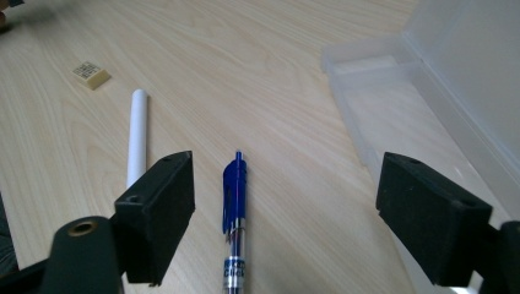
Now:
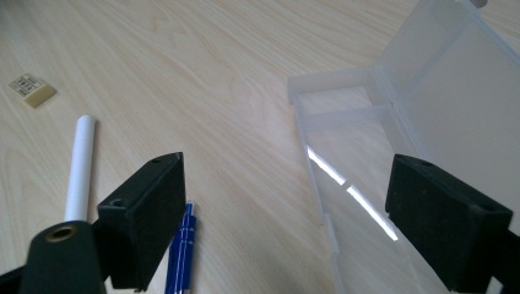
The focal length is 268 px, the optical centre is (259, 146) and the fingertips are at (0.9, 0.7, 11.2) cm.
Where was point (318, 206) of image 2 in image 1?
[360, 147]
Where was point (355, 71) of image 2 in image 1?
[382, 40]
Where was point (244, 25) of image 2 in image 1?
[273, 15]
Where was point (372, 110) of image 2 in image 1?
[403, 68]
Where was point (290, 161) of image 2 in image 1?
[328, 116]
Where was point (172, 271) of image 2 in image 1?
[228, 200]
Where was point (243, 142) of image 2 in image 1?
[283, 105]
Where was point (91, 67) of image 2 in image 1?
[139, 57]
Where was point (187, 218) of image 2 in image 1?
[237, 162]
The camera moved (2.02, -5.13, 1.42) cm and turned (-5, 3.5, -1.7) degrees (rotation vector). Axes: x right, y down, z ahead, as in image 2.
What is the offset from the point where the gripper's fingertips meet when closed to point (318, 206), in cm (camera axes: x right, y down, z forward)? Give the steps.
Match in image 1: (360, 147)
Lens distortion: small
Corrected for the turn = (360, 147) rotated by (5, -3.5, 1.7) degrees = (342, 126)
Shift in y = 126 − 206 = -80 px
Pixels from centre = 126 − 146 = -20 px
Depth = (focal length × move down − pixels from centre × move ahead) / shift = (268 × (-5.13) − (-20) × 1.42) / (-80) = (-1374.84 − (-28.4)) / (-80) = -1346.44 / (-80) = 16.8 cm
Right of the camera = (x − centre x) × depth / focal length = (318 − 259) × 16.8 / 268 = 3.7 cm
Down from the camera = (y − centre y) × depth / focal length = (206 − 146) × 16.8 / 268 = 3.8 cm
Offset = (right, down, depth) − fingertips = (3.7, 3.8, 16.8) − (0.9, 0.7, 11.2) = (2.8, 3.1, 5.6) cm
Between the fingers? no
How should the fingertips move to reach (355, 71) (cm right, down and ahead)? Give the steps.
Match in image 1: (382, 40)
Lens distortion: small
Corrected for the turn = (382, 40) rotated by (5, -3.5, 1.7) degrees = (370, 19)
Shift in y = 19 − 71 = -52 px
Pixels from centre = 19 − 146 = -127 px
Depth = (focal length × move down − pixels from centre × move ahead) / shift = (268 × (-5.13) − (-127) × 1.42) / (-52) = (-1374.84 − (-180.34)) / (-52) = -1194.5 / (-52) = 23.0 cm
Right of the camera = (x − centre x) × depth / focal length = (355 − 259) × 23.0 / 268 = 8.2 cm
Down from the camera = (y − centre y) × depth / focal length = (71 − 146) × 23.0 / 268 = -6.4 cm
Offset = (right, down, depth) − fingertips = (8.2, -6.4, 23.0) − (0.9, 0.7, 11.2) = (7.3, -7.1, 11.8) cm
Between the fingers? no
